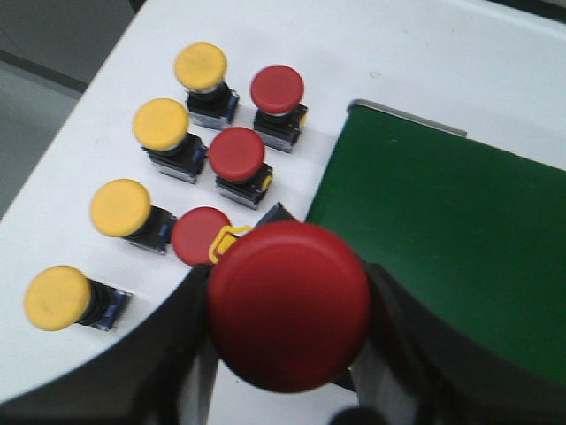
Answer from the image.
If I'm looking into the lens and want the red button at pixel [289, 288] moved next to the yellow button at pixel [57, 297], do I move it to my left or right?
right
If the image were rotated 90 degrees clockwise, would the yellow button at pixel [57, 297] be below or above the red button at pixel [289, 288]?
above
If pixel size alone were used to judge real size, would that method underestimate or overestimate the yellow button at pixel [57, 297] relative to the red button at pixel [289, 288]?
underestimate
